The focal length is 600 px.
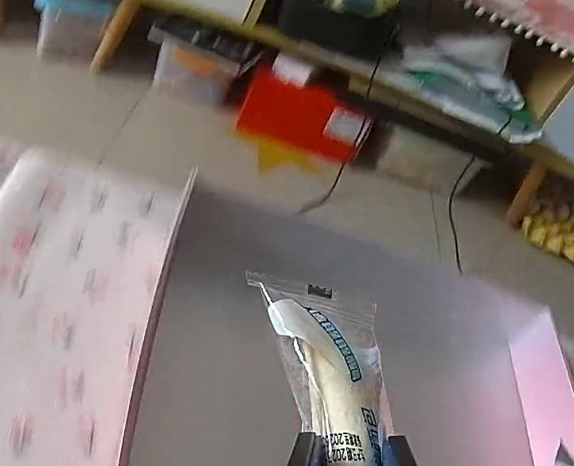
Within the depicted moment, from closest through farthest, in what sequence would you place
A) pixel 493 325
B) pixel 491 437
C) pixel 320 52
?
pixel 491 437 → pixel 493 325 → pixel 320 52

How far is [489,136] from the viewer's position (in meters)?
1.022

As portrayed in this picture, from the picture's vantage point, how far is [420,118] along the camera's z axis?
3.382ft

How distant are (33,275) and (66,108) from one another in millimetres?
739

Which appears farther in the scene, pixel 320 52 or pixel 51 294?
pixel 320 52

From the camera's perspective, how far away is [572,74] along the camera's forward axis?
36.98 inches

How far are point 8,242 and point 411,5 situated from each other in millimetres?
898

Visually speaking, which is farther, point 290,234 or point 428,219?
point 428,219

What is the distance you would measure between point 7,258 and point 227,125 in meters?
0.806

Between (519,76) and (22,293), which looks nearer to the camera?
(22,293)

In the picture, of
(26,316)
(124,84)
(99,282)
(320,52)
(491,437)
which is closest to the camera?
(26,316)

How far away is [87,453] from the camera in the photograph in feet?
0.764

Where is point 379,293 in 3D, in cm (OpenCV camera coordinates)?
(5.5, 3.6, 35.3)

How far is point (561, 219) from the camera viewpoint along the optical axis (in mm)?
1245

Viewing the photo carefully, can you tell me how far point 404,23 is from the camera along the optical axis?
100.7 cm

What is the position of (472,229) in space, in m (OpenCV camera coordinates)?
(0.364, -0.012, 1.133)

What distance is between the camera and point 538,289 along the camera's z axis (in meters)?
1.077

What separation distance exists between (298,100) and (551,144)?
0.472 m

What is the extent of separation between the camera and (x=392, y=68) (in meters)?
0.974

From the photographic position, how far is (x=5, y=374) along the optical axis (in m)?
0.244

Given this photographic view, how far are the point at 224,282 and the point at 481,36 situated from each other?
0.853 m

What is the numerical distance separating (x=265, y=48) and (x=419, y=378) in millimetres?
796

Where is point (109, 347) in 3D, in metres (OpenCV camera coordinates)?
(-0.087, 0.053, 0.277)
